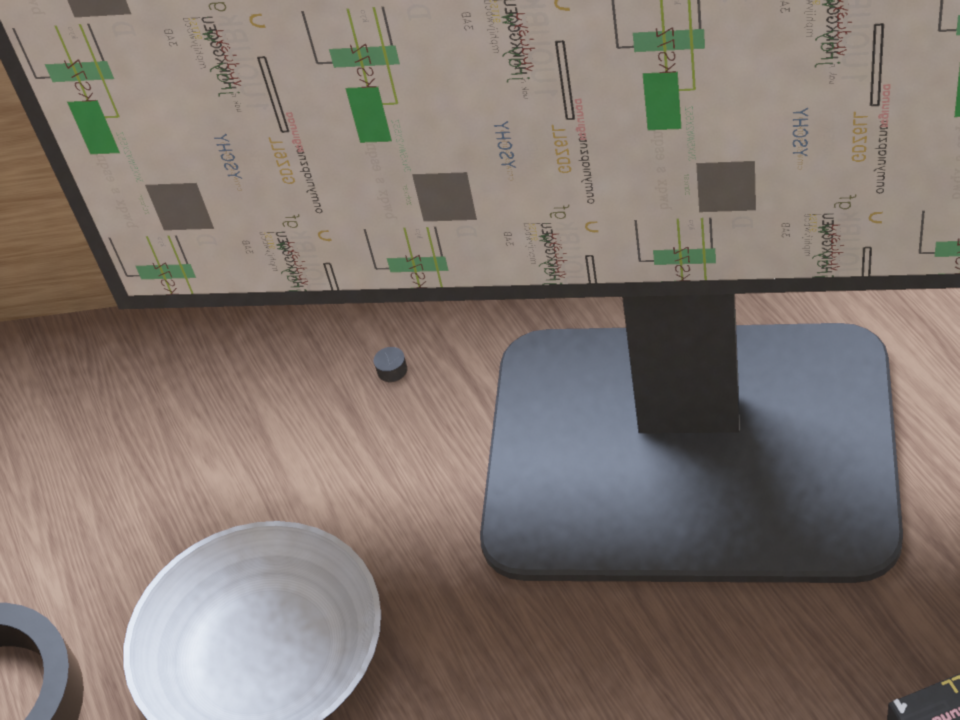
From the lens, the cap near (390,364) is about 94.1 centimeters away.
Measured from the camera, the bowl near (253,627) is 84.6 centimeters away.
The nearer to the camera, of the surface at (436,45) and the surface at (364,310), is the surface at (436,45).
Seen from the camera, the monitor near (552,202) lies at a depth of 73.9 centimeters.
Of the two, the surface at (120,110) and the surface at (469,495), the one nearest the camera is the surface at (120,110).
